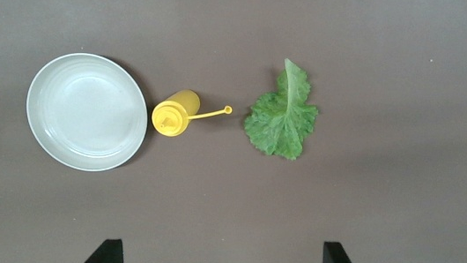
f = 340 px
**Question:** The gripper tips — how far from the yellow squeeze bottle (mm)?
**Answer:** Approximately 290 mm.

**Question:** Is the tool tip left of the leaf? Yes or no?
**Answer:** Yes.

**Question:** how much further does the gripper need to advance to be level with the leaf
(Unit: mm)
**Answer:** Approximately 411 mm.

